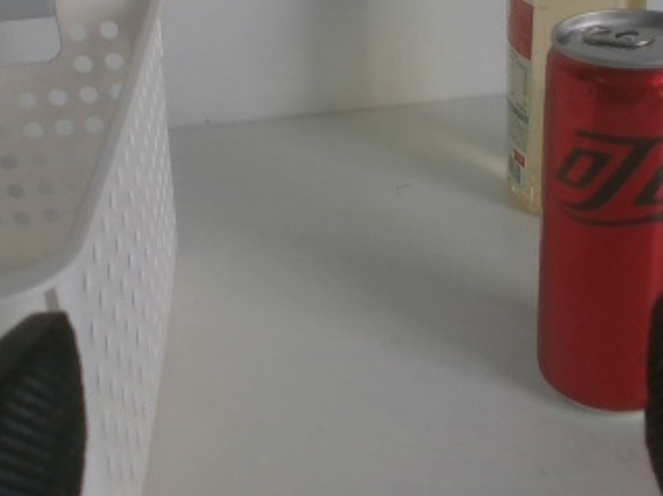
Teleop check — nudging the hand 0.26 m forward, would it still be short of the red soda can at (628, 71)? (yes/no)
no
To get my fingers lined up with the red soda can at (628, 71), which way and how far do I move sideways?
87 mm right
